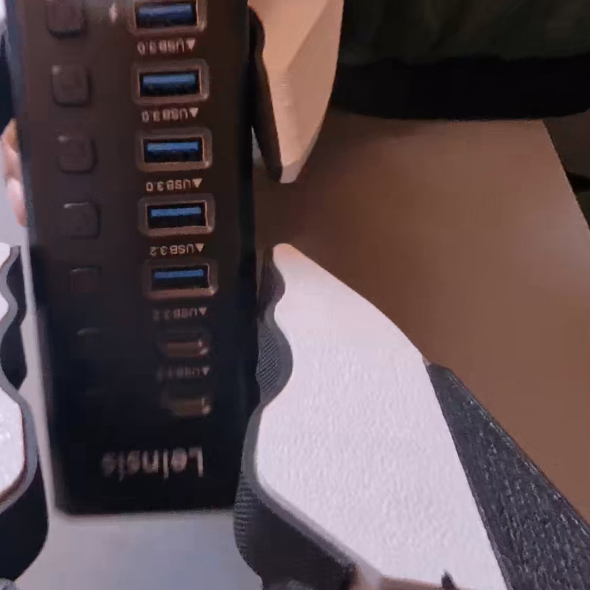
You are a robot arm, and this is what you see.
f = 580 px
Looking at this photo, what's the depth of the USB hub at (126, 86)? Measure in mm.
109mm

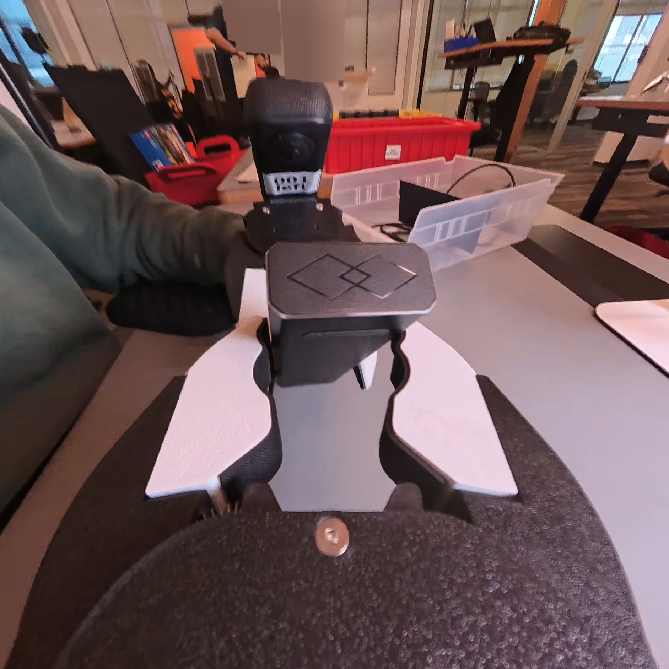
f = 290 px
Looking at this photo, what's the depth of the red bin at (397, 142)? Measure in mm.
760mm

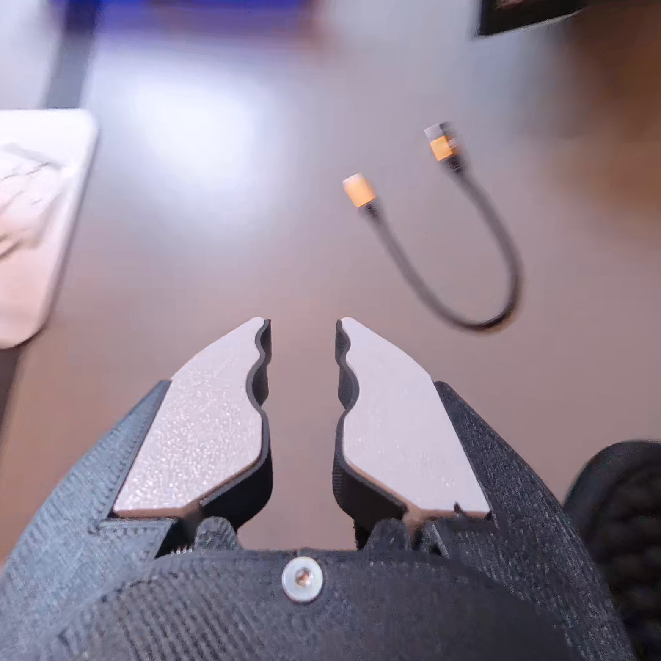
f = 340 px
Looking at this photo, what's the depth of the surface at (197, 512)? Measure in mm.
60mm

